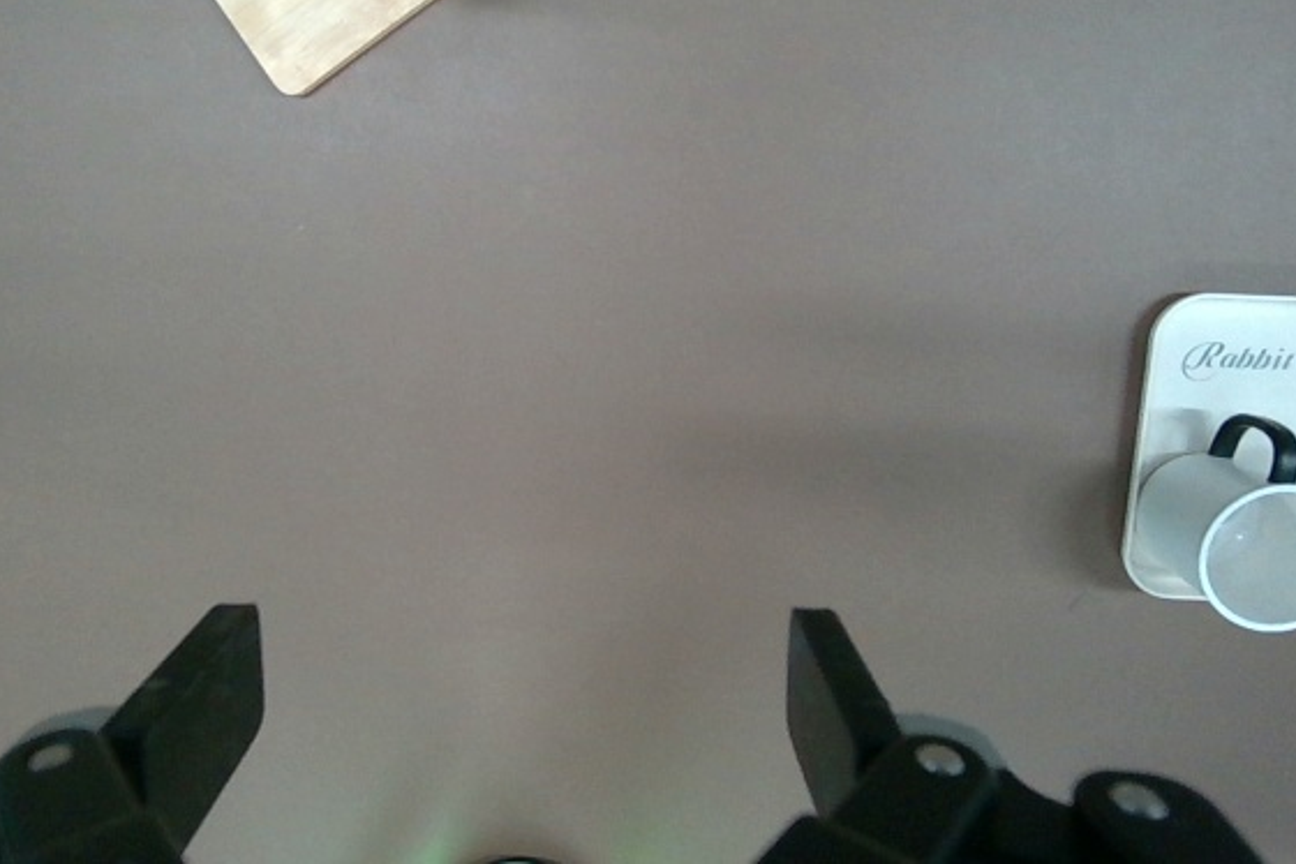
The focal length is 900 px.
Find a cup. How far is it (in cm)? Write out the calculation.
Pixel: (1232, 562)
Endpoints: (1224, 421), (1224, 615)
Size in pixels = 615 − 421 = 194 px
True size ≈ 12.9 cm
Distance from the camera = focal length × true size ÷ size in pixels = 900 × 12.9 ÷ 194 = 59.8 cm
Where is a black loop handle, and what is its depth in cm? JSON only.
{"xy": [1278, 435], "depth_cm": 55.9}
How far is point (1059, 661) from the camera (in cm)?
65.9
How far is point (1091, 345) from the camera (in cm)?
62.4
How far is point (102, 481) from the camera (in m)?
0.676
